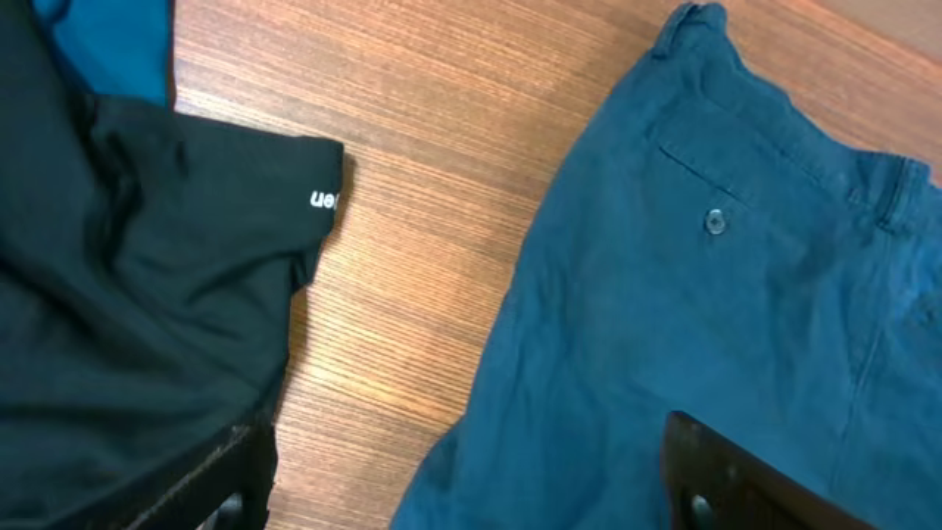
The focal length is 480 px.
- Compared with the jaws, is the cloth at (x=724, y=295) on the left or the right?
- Looks like right.
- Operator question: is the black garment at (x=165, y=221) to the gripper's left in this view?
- Yes.
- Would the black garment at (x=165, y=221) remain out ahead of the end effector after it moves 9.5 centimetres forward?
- Yes.
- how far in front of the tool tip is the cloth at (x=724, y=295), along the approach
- The cloth at (x=724, y=295): 17.9 centimetres.
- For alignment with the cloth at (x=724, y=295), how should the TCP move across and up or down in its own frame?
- You'd move 15.3 centimetres to the right and 7.0 centimetres down.
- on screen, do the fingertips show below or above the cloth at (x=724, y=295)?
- In the picture, the fingertips are below the cloth at (x=724, y=295).
